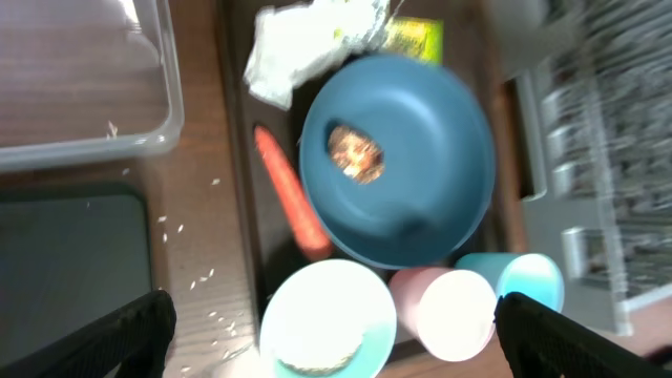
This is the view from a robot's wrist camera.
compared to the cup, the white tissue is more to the left in this shot.
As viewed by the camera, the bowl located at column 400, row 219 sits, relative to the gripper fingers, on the right.
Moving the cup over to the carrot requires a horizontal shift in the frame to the left.
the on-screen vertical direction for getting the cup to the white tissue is up
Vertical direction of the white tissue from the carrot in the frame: up
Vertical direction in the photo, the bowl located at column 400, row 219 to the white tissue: up.
